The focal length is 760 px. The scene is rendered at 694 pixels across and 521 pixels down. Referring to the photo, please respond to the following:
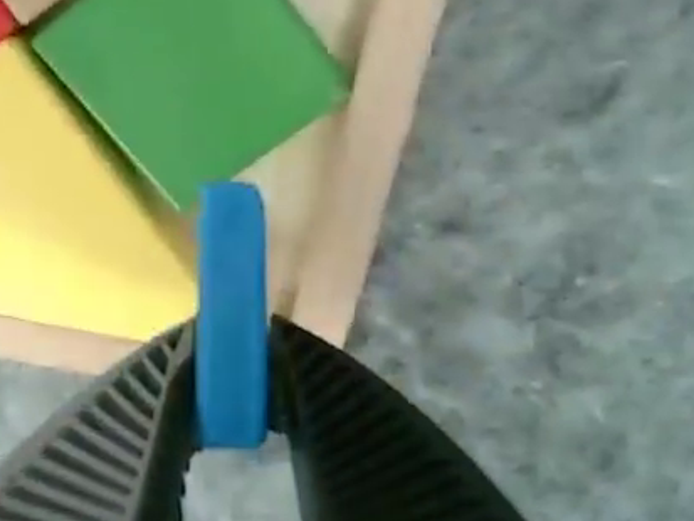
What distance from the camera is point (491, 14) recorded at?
12.6 cm

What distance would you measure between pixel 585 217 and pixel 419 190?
0.102ft

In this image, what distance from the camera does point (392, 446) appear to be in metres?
0.096

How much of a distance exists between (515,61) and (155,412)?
81mm

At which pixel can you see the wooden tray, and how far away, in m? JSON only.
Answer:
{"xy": [389, 125], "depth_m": 0.126}

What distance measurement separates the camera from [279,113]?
0.402 feet

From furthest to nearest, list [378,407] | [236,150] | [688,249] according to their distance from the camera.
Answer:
1. [688,249]
2. [236,150]
3. [378,407]

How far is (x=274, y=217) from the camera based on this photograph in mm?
138

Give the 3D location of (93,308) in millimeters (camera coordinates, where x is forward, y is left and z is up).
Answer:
(138, 47, -9)

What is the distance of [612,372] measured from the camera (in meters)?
0.157

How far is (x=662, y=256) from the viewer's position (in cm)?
14.6

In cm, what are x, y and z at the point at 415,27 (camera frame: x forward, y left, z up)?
(12.0, -1.1, 3.7)

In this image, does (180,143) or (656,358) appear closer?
(180,143)

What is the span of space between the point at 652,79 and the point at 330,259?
6.3 centimetres

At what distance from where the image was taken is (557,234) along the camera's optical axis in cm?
14.4

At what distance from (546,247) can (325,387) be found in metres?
0.058

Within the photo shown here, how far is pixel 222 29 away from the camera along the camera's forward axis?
117 mm

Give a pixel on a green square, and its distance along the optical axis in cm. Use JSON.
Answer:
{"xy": [187, 66], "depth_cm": 11.9}
